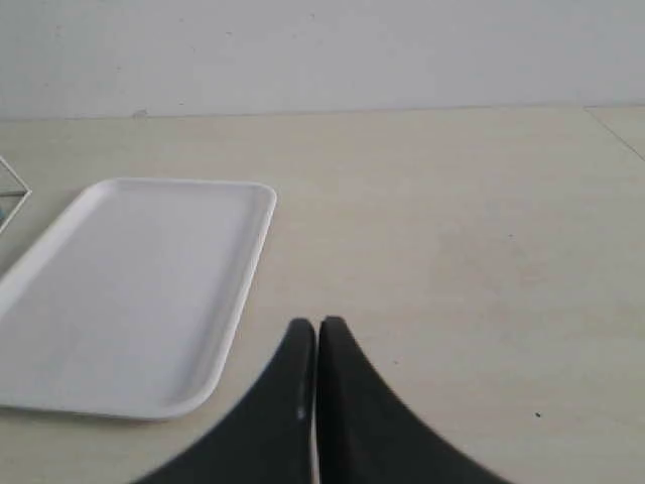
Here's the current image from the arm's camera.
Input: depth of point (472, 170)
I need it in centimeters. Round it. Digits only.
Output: 53
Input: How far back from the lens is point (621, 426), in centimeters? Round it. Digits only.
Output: 28
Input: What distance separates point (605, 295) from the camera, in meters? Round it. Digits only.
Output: 0.37
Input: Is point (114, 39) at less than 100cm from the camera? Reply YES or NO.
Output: YES
